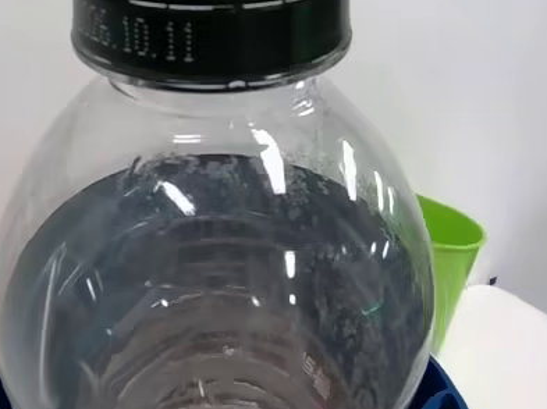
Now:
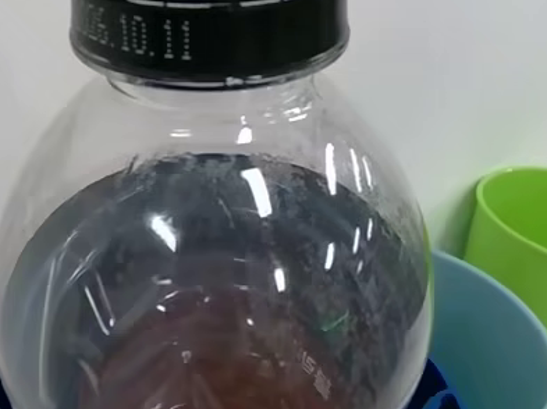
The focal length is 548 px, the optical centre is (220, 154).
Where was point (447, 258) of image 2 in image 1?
hidden
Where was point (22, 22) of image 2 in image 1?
[63, 15]
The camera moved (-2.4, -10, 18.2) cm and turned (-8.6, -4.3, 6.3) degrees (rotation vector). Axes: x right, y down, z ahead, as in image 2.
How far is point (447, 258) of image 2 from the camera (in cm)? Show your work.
Same point in image 1: hidden, so can't triangulate
Estimated depth: about 37.0 cm
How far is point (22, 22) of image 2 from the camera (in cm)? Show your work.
Same point in image 1: (63, 15)
Lens distortion: small
Corrected for the turn = (63, 15) rotated by (8.6, 4.3, -6.3) degrees = (81, -56)
Shift in y = -56 - 22 = -78 px
Pixels from centre = -56 - 154 = -210 px
Depth = (focal length * move down - pixels from centre * move ahead) / shift = (548 * (-10) - (-210) * 18.2) / (-78) = (-5480 - (-3822)) / (-78) = -1658 / (-78) = 21.3 cm
